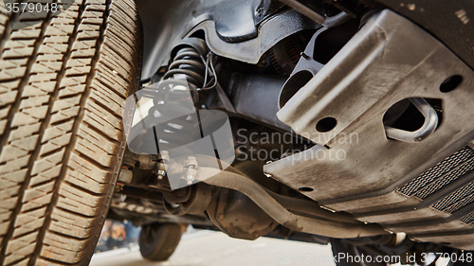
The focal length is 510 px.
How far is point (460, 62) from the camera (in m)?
1.772
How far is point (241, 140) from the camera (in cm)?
286.8
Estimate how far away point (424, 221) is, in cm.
244.7
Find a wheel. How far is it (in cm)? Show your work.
Location: (159, 240)
Edge pixels: (140, 252), (183, 226)
Size in pixels = √((183 − 140)² + (252 − 226)²) = 50 px
Actual size ≈ 48.0 cm
Depth = focal length × actual size / size in pixels = 510 × 48.0 / 50 = 489.6 cm
